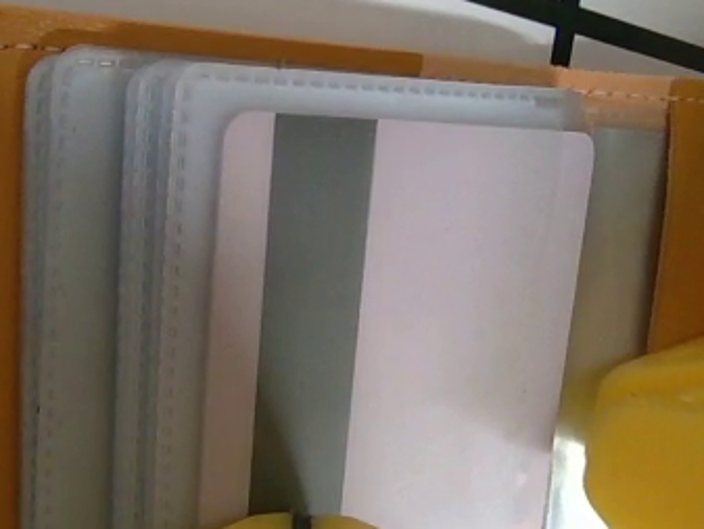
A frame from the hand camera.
Check: the point at column 588, row 272 nearer than 0.2 meters to camera?
a: No b: Yes
Answer: b
At what distance from the camera does the point at column 540, row 264 appear?
a: 0.108 meters b: 0.187 meters
Answer: a
What's the length of the vector from the point at column 235, row 484 to the point at column 581, row 82?
a: 0.070 meters b: 0.038 meters
Answer: a
Which one is farther, camera-wise: the point at column 262, row 260 or the point at column 567, row 456?
a: the point at column 567, row 456 b: the point at column 262, row 260
Answer: a
